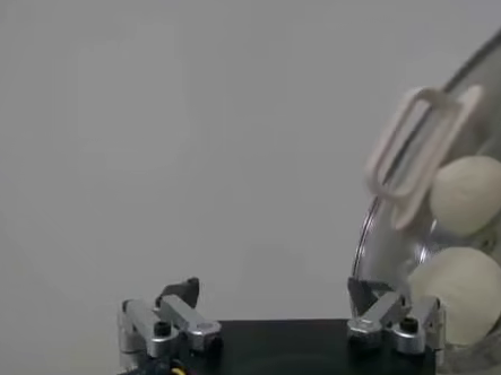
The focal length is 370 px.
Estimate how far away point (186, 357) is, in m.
0.147
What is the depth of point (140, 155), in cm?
58.7
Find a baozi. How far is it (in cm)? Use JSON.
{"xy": [471, 194], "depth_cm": 33.2}
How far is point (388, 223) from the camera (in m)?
0.402
